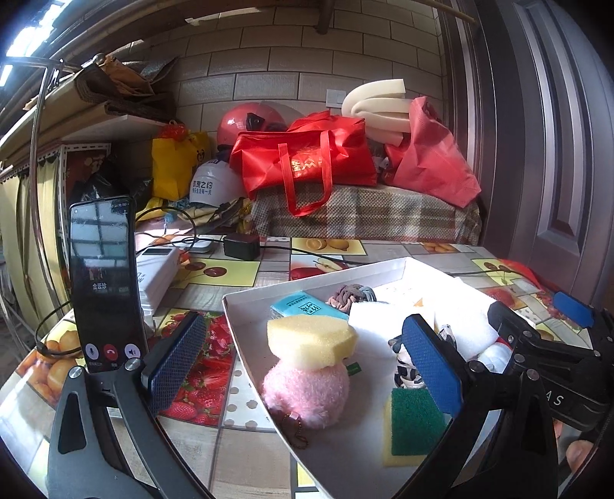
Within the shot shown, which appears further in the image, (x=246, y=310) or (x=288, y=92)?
(x=288, y=92)

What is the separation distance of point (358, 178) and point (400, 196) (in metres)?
0.129

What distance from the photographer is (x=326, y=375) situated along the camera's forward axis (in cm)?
14.5

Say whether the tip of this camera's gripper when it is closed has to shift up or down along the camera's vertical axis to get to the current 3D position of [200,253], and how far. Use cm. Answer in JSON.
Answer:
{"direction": "up", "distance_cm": 3.0}

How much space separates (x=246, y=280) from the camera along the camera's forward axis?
359mm

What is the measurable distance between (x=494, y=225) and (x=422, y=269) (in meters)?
0.555

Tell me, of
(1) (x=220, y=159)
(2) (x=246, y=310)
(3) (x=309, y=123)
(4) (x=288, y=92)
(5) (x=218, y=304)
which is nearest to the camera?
(2) (x=246, y=310)

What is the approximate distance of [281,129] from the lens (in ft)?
2.269

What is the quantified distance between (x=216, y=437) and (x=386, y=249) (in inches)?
18.72

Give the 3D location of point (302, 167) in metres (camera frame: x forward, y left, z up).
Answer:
(0.583, 0.003, 0.216)

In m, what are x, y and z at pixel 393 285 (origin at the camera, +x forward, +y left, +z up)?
(0.353, -0.141, -0.054)

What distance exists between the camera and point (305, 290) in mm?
285

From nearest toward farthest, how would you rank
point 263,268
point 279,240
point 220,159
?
point 263,268 < point 279,240 < point 220,159

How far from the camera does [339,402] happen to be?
0.132m

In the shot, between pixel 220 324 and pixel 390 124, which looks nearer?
pixel 220 324

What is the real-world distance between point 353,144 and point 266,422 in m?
0.632

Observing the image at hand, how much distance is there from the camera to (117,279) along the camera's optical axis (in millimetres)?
143

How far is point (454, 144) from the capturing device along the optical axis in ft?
1.874

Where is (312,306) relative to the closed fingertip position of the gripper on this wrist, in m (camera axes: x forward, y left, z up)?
(0.115, -0.009, -0.023)

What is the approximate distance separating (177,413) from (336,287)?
239 mm

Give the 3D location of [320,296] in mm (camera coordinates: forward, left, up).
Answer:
(297, -21, -57)

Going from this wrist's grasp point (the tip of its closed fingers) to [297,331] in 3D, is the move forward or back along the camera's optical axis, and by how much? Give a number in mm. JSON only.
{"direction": "forward", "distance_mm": 26}

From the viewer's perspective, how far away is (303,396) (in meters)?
0.129

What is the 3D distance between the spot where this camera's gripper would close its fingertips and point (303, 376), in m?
0.048

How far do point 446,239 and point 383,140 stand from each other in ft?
1.255

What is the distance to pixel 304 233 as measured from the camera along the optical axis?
668 mm
